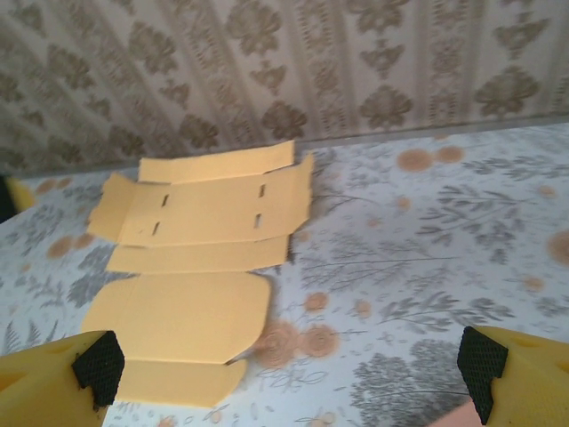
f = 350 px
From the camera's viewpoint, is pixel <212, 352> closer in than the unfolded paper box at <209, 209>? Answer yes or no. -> Yes
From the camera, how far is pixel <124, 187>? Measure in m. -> Approx. 0.484 m
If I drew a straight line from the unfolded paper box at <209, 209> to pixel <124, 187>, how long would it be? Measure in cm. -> Approx. 13.3 cm
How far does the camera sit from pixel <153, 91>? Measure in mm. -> Approx. 496 mm
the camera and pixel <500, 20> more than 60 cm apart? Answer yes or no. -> No
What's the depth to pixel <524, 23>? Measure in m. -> Approx. 0.357 m
